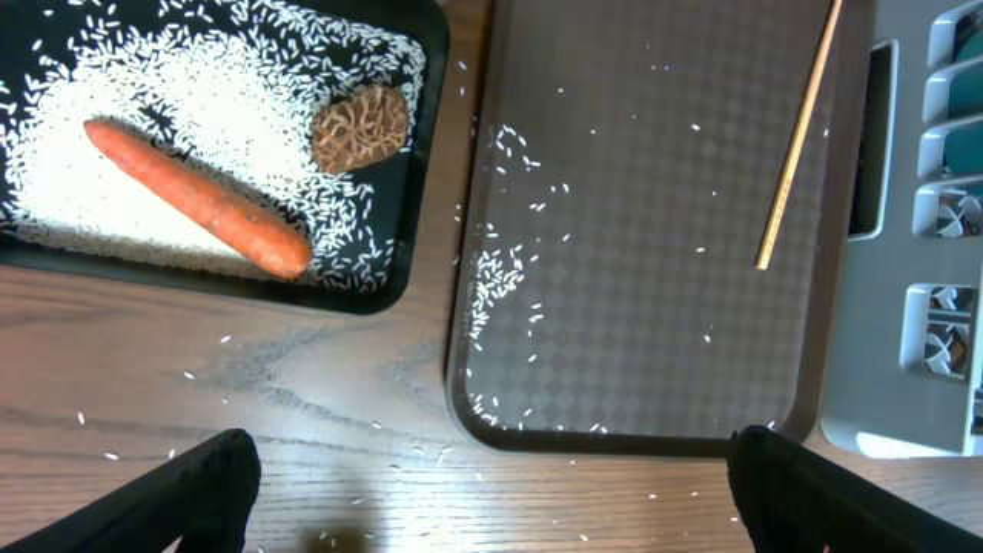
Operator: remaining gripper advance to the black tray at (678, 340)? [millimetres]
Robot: Roughly 241mm
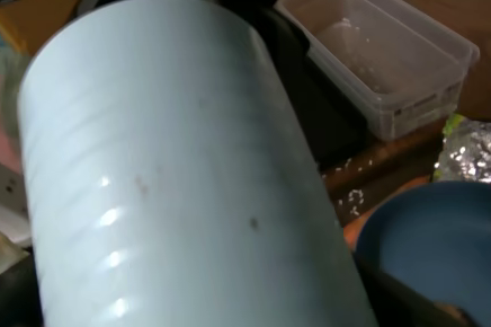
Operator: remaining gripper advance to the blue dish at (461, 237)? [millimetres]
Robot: Roughly 251mm
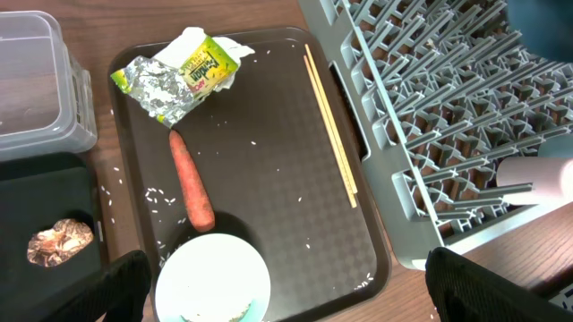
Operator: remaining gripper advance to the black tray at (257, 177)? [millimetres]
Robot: Roughly 273mm
